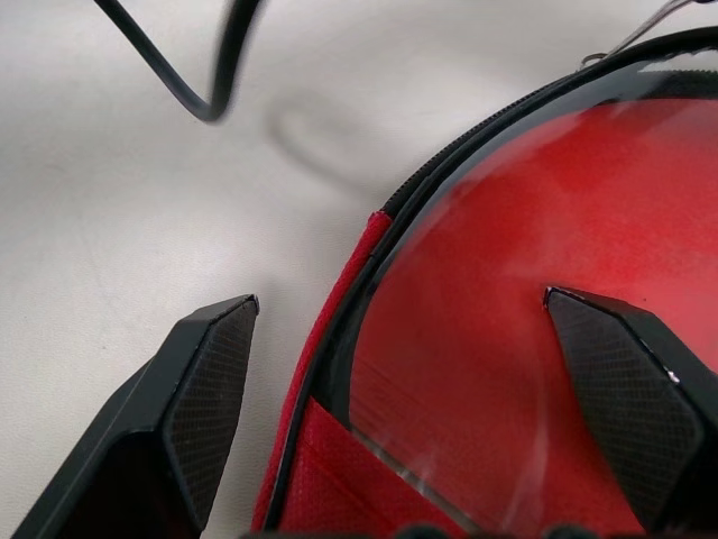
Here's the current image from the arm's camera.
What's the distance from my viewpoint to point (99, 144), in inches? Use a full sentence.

Along the camera's viewing axis, point (99, 144) is 5.4 inches out.

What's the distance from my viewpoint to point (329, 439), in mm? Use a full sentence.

In camera coordinates, point (329, 439) has a depth of 76 millimetres.

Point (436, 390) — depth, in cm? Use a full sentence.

The distance between the lens and point (436, 390) is 9.4 centimetres.

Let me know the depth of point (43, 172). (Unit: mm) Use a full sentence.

Measured from the camera, point (43, 172) is 134 millimetres away.

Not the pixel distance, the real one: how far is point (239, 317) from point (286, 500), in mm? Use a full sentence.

The actual distance between point (239, 317) and point (286, 500) is close to 32 millimetres.

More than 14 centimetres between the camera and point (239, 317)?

No.

